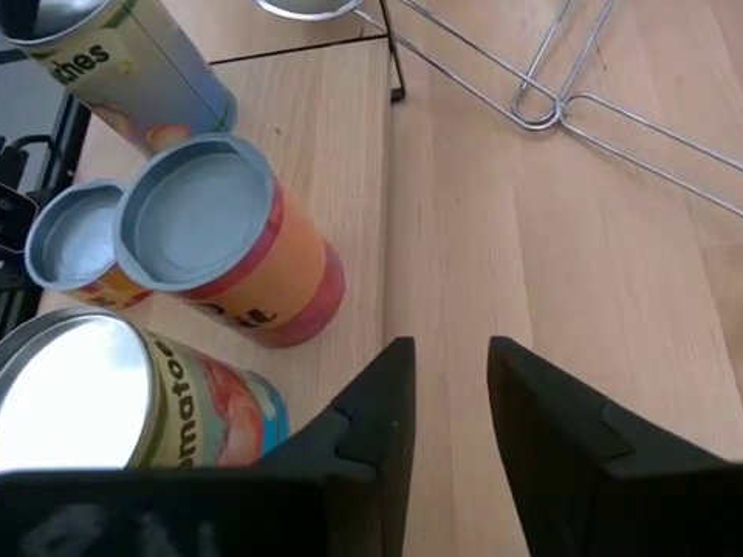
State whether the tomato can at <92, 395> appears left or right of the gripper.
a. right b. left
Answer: b. left
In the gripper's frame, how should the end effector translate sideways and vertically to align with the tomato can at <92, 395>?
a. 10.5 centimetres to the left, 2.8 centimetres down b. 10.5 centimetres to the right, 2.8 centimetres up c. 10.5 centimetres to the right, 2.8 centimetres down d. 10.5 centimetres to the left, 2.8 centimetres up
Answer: a. 10.5 centimetres to the left, 2.8 centimetres down
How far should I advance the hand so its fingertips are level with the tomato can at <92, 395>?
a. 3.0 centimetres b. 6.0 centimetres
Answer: a. 3.0 centimetres
